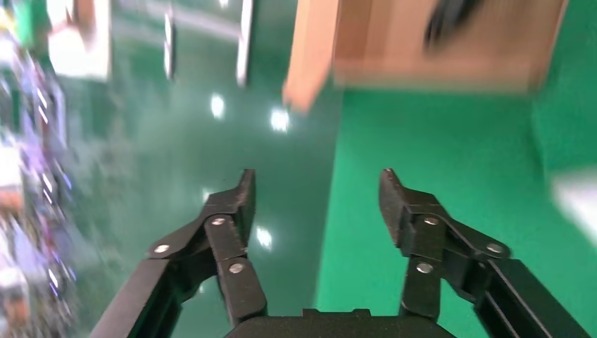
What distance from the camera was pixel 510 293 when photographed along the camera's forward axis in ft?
0.286

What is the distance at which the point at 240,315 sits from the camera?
77 millimetres

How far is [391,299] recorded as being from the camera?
14.61 inches

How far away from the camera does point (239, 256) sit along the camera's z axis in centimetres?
9.7
